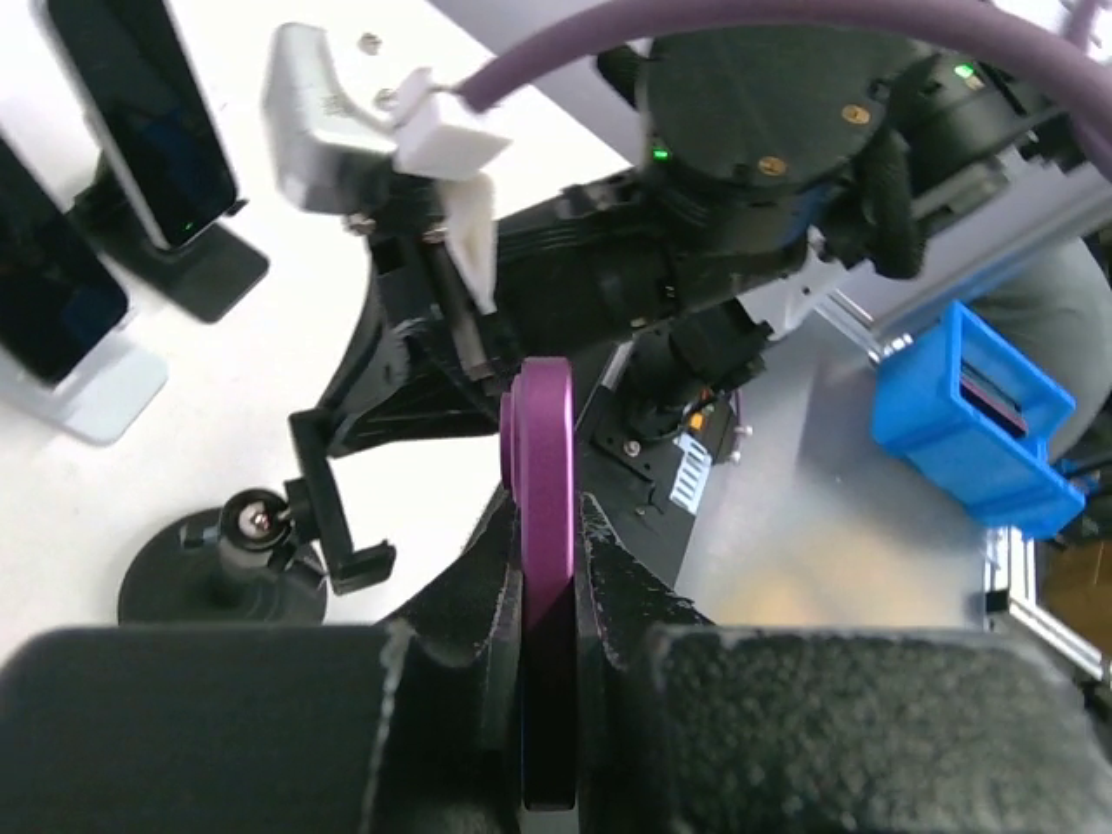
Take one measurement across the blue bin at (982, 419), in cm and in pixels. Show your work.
True size ≈ 18.1 cm
Edge pixels: (938, 486), (1038, 368)
Size in the image = sqrt((1038 - 938)^2 + (486 - 368)^2) = 155 px
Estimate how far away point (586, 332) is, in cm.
23.7
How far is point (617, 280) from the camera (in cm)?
22.8
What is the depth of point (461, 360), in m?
0.21
